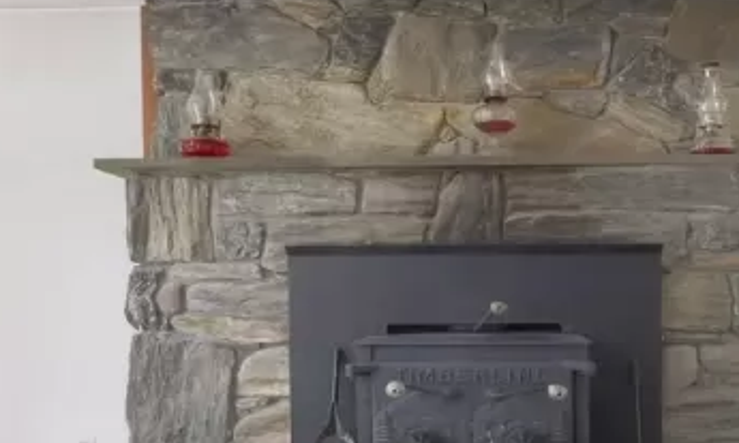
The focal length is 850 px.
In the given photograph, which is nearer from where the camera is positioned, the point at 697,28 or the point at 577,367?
the point at 577,367

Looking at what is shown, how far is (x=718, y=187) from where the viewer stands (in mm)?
2935

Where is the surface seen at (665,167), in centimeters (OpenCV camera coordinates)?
(106, -19, 298)

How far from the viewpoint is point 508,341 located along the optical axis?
256 centimetres

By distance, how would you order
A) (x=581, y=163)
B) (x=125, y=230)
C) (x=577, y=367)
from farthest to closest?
(x=125, y=230) > (x=581, y=163) > (x=577, y=367)

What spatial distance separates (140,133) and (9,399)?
117 centimetres

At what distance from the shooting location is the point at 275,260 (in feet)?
10.3

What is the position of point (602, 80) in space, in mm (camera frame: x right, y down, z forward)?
(860, -517, 3095)

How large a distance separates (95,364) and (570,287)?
6.21ft

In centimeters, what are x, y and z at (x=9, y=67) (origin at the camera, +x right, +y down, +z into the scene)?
(-139, -59, 366)

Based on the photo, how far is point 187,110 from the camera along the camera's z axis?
3.25 metres

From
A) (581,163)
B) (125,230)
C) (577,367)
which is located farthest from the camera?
(125,230)

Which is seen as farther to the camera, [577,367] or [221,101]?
[221,101]

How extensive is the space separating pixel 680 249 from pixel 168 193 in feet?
6.06

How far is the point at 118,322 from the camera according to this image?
3.51 metres

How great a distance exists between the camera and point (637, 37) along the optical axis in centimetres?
310

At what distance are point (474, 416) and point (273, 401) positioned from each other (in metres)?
0.85

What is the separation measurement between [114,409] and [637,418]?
202cm

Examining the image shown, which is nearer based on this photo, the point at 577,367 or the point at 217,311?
the point at 577,367

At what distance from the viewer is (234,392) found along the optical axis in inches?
122

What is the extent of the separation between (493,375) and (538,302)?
1.55 feet

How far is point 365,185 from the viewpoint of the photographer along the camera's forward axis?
3124mm

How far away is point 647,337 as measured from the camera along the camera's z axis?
9.40ft
